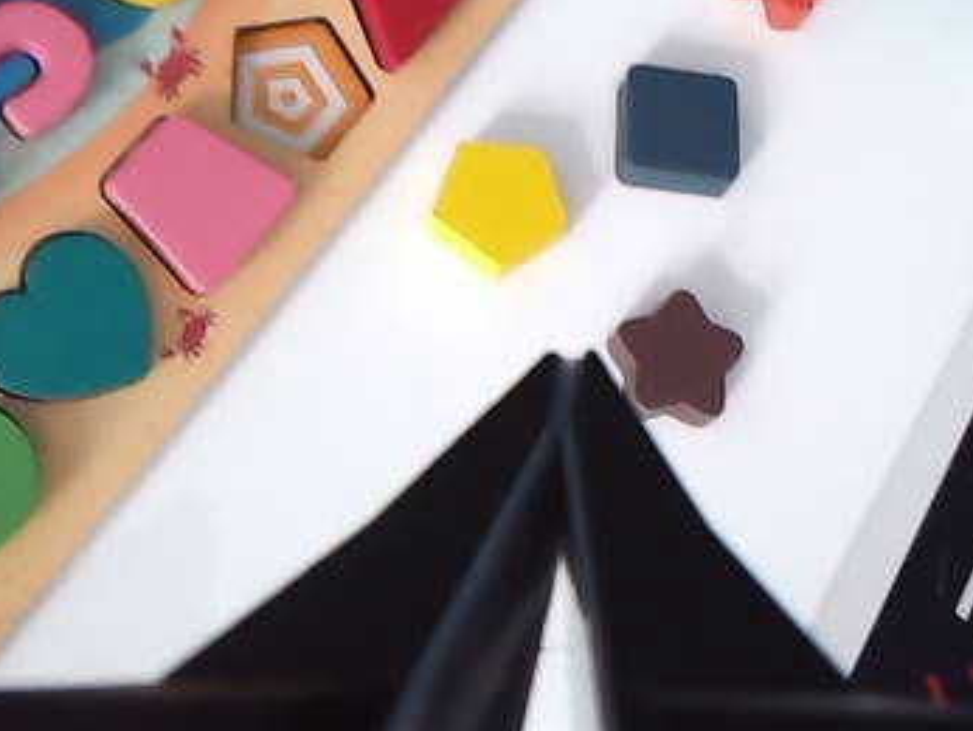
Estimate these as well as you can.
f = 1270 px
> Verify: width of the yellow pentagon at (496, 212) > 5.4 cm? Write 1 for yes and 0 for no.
0
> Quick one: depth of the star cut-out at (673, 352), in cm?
about 38.5 cm
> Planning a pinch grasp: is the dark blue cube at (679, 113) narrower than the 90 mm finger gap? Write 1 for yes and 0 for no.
1
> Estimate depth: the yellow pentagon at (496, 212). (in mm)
about 386 mm
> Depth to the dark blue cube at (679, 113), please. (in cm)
about 41.5 cm
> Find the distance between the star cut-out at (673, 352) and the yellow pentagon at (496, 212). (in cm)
about 6.8 cm
